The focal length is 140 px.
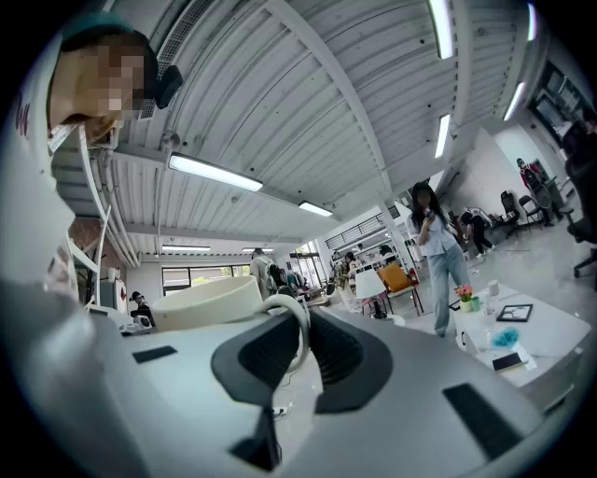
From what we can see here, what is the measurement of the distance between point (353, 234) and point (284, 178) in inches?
175.59

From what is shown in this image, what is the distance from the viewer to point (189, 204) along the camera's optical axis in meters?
2.238

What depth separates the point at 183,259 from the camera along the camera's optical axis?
402.3cm

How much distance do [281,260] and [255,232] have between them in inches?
89.63

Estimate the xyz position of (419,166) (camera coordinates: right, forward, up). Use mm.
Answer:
(3376, 3088, 2053)

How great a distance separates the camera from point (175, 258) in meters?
3.835

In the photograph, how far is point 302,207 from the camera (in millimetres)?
2925

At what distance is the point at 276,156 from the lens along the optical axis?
6.524ft

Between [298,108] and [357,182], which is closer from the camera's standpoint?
[298,108]

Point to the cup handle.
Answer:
(304, 326)

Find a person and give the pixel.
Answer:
(437, 245)

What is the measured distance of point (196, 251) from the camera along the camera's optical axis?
4.151m

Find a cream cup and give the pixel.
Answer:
(207,303)

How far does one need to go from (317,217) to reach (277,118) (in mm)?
3353

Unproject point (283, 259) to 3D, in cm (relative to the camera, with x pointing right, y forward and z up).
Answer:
(-85.0, 620.4, -95.3)

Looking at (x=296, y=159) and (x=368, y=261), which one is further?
(x=368, y=261)

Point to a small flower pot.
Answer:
(465, 298)

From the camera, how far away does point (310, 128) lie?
1.675 meters

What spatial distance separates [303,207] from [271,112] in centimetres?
186.1

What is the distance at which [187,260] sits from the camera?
4135mm

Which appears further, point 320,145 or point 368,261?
point 368,261

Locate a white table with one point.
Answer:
[548,330]
